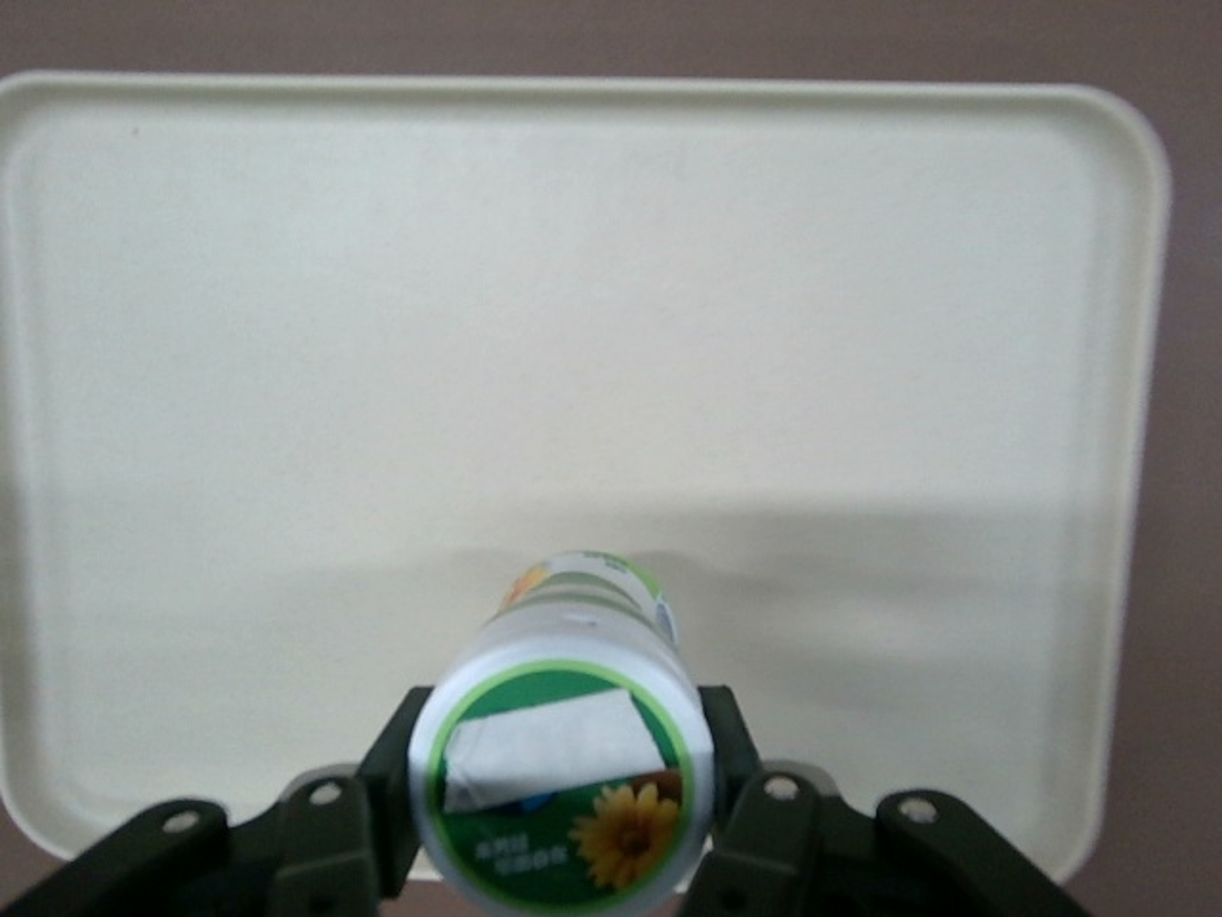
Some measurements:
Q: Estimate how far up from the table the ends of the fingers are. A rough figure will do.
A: roughly 0.10 metres
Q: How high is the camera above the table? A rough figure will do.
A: roughly 0.25 metres
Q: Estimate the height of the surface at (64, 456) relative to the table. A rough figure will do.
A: roughly 0.00 metres
